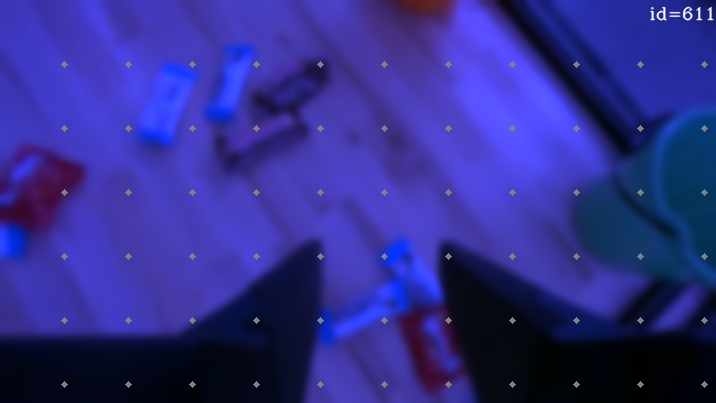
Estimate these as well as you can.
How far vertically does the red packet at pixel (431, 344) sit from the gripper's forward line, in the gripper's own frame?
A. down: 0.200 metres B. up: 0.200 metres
A. down: 0.200 metres
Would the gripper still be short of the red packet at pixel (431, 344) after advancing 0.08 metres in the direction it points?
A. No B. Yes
B. Yes
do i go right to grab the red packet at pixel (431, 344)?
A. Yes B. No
A. Yes
